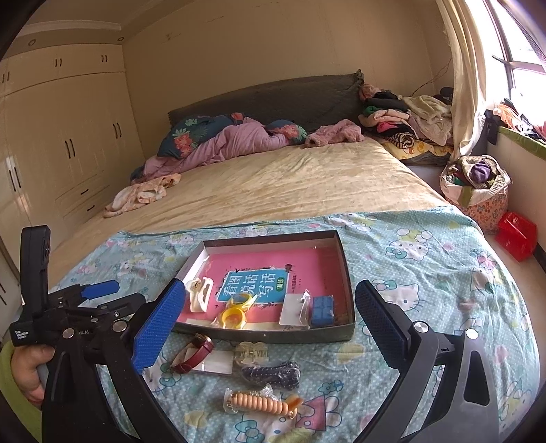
Which is closer to the camera if you compare the spot at pixel 178,352 and the spot at pixel 280,282?
Answer: The spot at pixel 178,352
From the camera's point of view, is the spot at pixel 124,150 or the spot at pixel 401,267 farther away?
Answer: The spot at pixel 124,150
Range to the spot at pixel 404,329 (millimeters)?
Answer: 65 millimetres
Looking at this photo, what's the depth of the spot at pixel 216,234 (millimeters)?
Answer: 551 millimetres
What's the distance from my viewpoint to the spot at pixel 139,285 (millimeters)?
Answer: 405 millimetres
What's the straight distance from the spot at pixel 178,352 over to the spot at pixel 216,234 (millimeters)?
Answer: 342 millimetres
need distance the spot at pixel 139,285 to the spot at pixel 404,329
Measure in millimeters.
Answer: 509 millimetres
